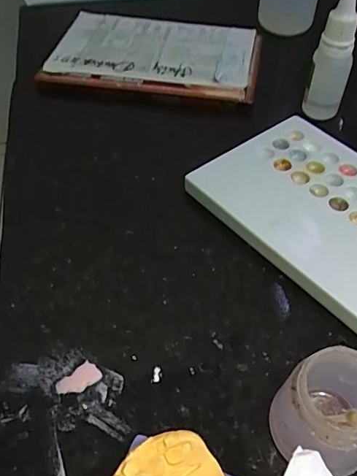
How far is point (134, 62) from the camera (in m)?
0.328
